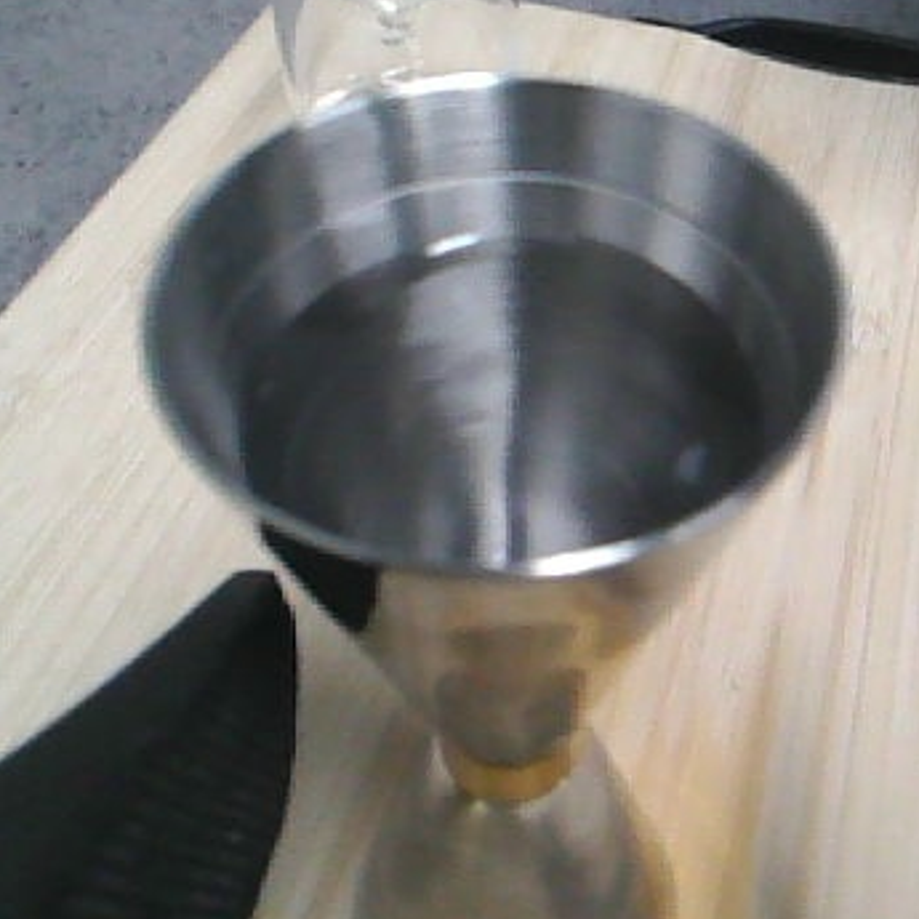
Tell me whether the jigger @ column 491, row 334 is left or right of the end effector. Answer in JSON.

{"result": "left"}

